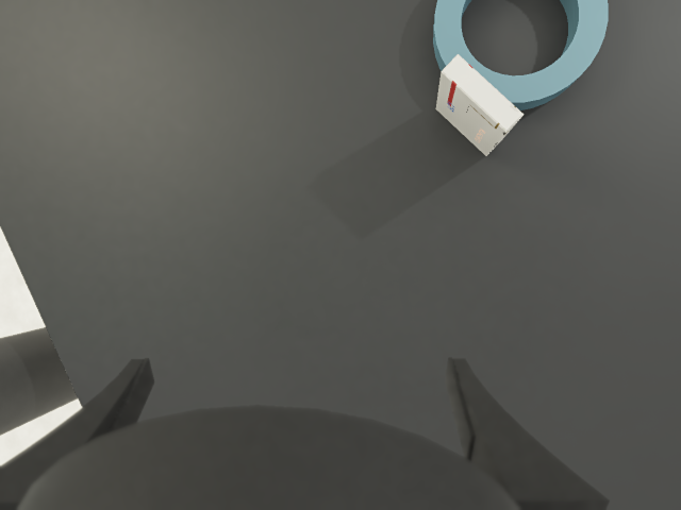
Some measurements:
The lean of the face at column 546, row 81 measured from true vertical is 90°.
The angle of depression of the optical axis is 81°.
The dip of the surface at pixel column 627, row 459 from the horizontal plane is 0°.
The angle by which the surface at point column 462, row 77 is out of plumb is 90°.
